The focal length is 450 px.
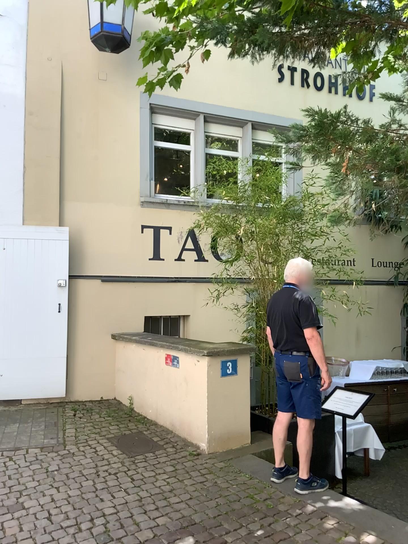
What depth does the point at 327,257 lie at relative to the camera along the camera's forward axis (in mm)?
4992

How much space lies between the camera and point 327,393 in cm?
349

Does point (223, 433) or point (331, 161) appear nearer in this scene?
point (331, 161)

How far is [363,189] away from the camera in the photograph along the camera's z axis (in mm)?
2459

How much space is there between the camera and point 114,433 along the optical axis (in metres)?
4.58

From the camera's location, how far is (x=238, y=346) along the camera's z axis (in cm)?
450

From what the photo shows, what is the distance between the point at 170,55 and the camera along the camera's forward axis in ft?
14.4

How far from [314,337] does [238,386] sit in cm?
133

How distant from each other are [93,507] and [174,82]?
148 inches

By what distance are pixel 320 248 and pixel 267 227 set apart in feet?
2.08

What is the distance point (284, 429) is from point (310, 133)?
92.1 inches

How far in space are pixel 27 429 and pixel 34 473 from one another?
1.08 meters

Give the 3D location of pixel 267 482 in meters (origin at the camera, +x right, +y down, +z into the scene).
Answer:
(0.49, 1.65, 3.53)

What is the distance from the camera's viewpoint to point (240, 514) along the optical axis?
9.91 ft

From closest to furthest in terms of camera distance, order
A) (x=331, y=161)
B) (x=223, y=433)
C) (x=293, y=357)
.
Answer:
1. (x=331, y=161)
2. (x=293, y=357)
3. (x=223, y=433)

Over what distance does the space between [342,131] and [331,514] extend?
94.8 inches

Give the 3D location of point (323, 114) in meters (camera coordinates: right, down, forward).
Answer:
(0.57, -0.75, 2.20)

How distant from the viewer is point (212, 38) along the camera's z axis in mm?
3990

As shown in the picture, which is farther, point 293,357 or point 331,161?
point 293,357

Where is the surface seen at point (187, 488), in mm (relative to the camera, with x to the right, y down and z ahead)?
(-134, 1639, 3404)

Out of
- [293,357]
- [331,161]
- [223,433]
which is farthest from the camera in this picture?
[223,433]

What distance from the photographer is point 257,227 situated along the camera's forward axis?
4.92 meters
